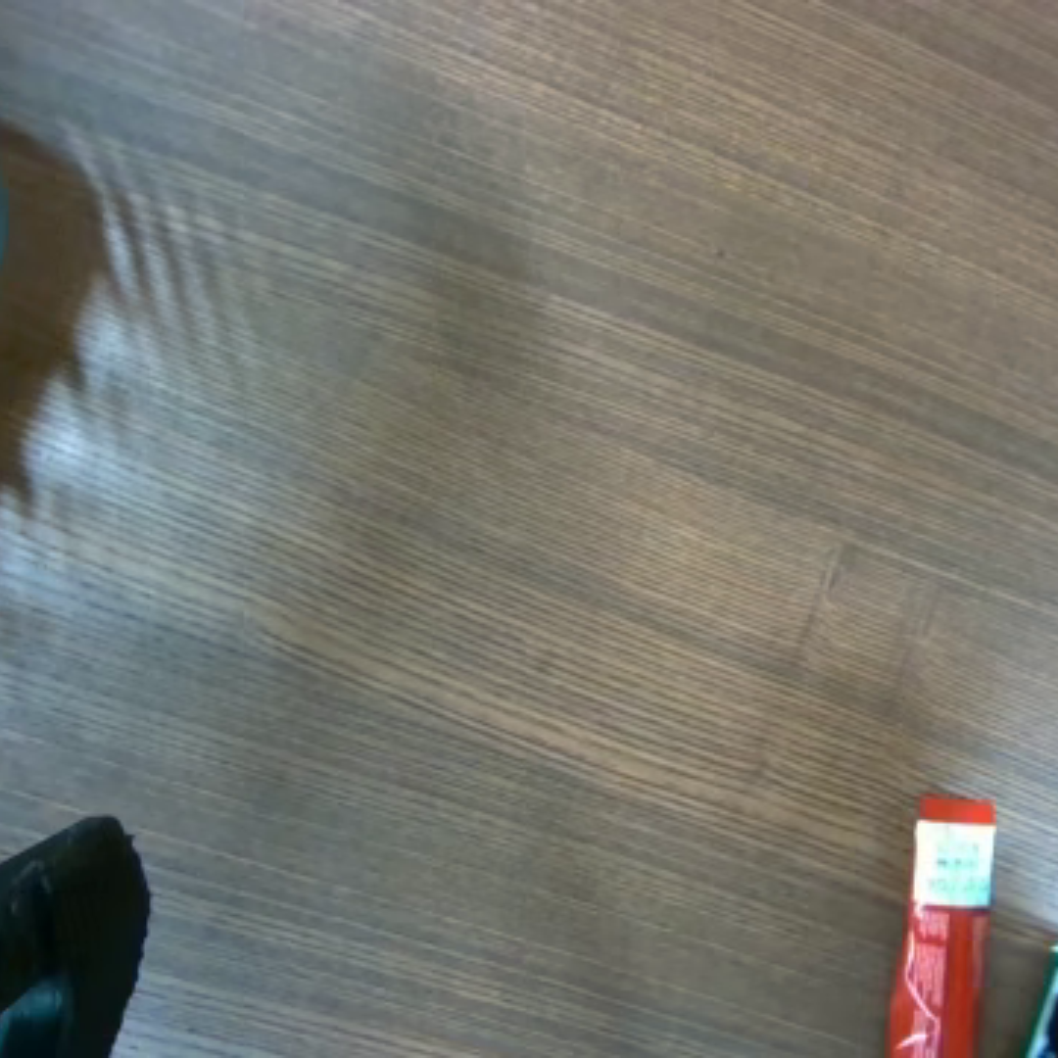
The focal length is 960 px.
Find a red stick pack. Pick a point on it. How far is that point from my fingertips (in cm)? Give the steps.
Where the fingertips would meet: pixel (613, 869), depth ~ 9.5 cm
Red stick pack: pixel (950, 897), depth ~ 30.2 cm
Ahead = object depth - fingertip depth = 30.2 - 9.5 = 20.7 cm
Right of the fingertips ~ 10.5 cm
Down from the fingertips ~ 8.3 cm
Straight-line distance = sqrt(ahead**2 + right**2 + down**2) = sqrt(20.7**2 + 10.5**2 + 8.3**2) = 24.7 cm
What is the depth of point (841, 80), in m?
0.34
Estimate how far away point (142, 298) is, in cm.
28.8
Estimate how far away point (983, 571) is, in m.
0.33
